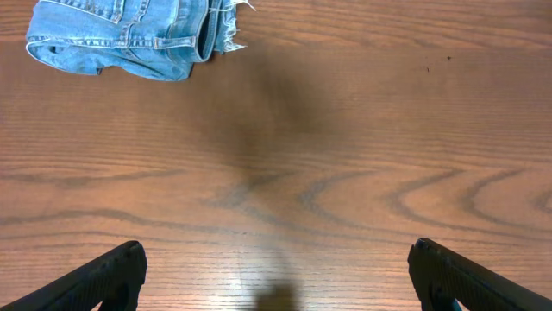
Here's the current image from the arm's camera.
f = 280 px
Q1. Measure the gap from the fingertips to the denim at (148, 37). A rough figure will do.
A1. about 33 cm

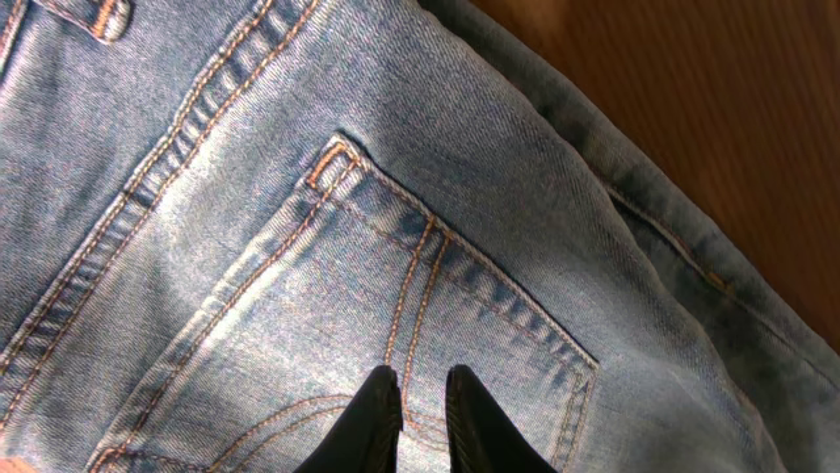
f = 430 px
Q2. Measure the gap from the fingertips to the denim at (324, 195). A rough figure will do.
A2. about 5 cm

